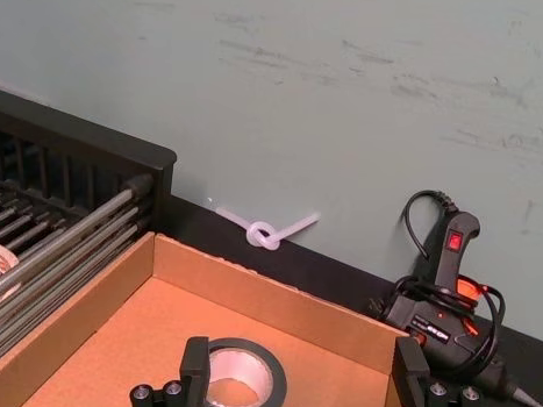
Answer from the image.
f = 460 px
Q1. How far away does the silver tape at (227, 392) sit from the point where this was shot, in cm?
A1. around 27.7 centimeters

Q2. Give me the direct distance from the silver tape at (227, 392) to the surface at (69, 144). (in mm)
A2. around 210 millimeters

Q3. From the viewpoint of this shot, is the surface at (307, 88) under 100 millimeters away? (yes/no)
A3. no

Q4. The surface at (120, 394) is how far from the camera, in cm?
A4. around 26.4 centimeters

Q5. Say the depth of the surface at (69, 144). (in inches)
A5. around 13.4 inches

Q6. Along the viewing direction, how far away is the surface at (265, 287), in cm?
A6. around 31.8 centimeters

